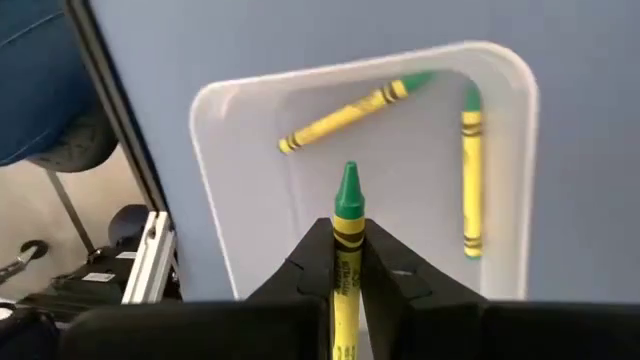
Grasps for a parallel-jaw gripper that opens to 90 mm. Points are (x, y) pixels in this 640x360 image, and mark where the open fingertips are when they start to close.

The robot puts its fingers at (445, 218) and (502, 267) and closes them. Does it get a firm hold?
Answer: No

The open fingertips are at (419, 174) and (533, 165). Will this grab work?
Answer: No

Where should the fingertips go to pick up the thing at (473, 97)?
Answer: [[439, 184], [509, 182]]

